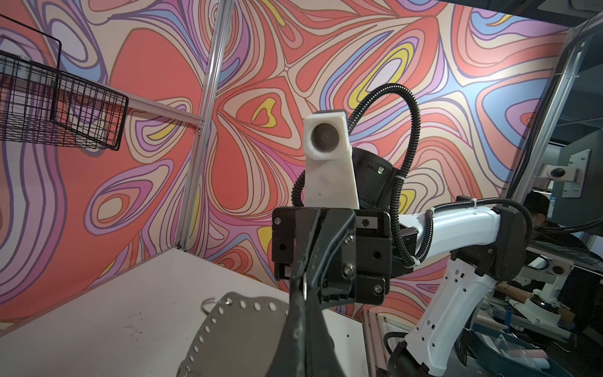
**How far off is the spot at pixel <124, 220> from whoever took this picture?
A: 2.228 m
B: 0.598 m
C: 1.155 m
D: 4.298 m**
B

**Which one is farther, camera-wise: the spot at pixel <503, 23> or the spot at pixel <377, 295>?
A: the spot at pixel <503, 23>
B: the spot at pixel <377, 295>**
A

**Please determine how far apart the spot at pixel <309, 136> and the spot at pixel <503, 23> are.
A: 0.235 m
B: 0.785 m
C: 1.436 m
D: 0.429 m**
B

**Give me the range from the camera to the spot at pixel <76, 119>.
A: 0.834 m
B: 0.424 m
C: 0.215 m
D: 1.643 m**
B

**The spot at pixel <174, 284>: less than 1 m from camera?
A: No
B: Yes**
B

